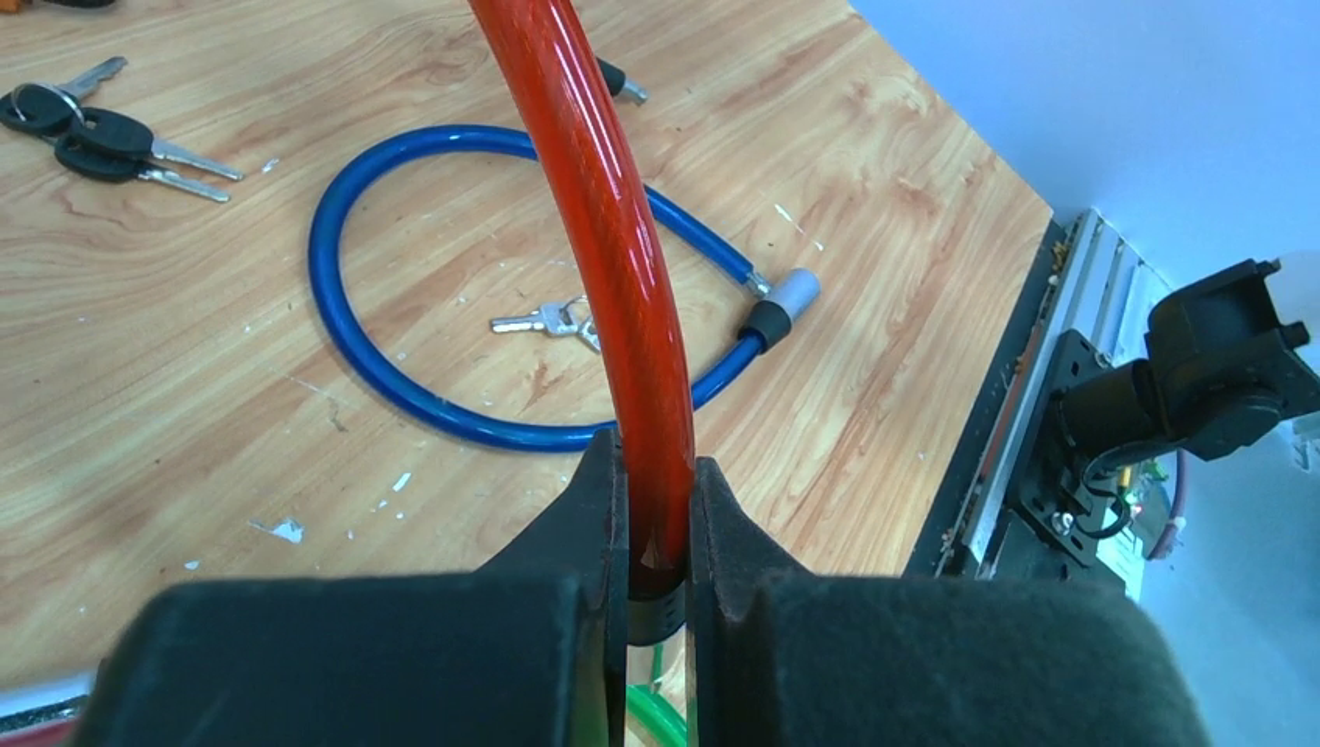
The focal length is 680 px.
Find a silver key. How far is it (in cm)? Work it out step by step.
Position in the image: (84, 84)
Edge pixels: (68, 93), (126, 63)
Span in pixels = sqrt((126 - 68)^2 + (93 - 63)^2) = 65 px
Physical span: about 2.6 cm
Distance from the camera = focal length * physical span / span in pixels = 680 * 2.6 / 65 = 27.2 cm
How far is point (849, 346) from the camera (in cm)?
41.1
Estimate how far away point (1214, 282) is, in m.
0.380
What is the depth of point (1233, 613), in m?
0.478
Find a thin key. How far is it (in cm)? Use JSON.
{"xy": [42, 117], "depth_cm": 24.5}
